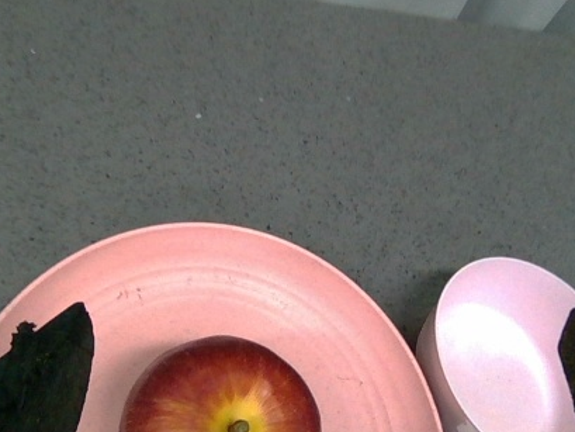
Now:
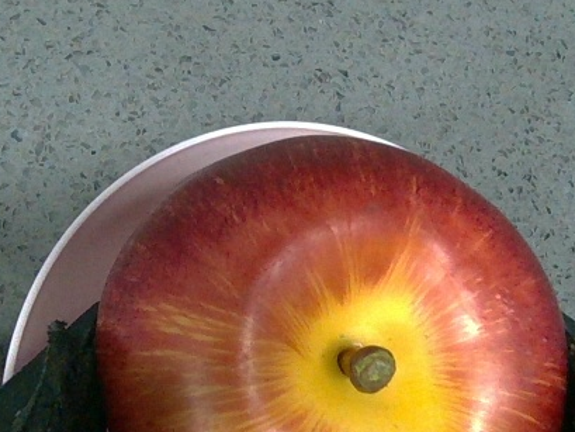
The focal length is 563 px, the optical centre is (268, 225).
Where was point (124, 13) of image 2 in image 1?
[413, 197]
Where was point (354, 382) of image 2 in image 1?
moved
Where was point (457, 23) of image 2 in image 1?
[560, 233]
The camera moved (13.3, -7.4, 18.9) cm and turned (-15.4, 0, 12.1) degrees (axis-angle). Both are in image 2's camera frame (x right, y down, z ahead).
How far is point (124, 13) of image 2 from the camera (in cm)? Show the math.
Match in image 1: (413, 197)
Lens distortion: small
With the camera's turn undone = (413, 197) rotated by (15.4, 0, -12.1) degrees = (395, 8)
Shift in x = 395 - 124 = 271 px
Pixels from centre = 395 - 268 = 127 px
Depth = (focal length · move right - pixels from centre · move ahead) / shift = (563 · 13.3 - 127 · 18.9) / 271 = (7487.9 - 2400.3) / 271 = 5087.6 / 271 = 18.8 cm
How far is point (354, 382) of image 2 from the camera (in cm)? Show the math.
Match in image 1: it moved, so can't triangulate
Depth by eye ≈ 7.3 cm
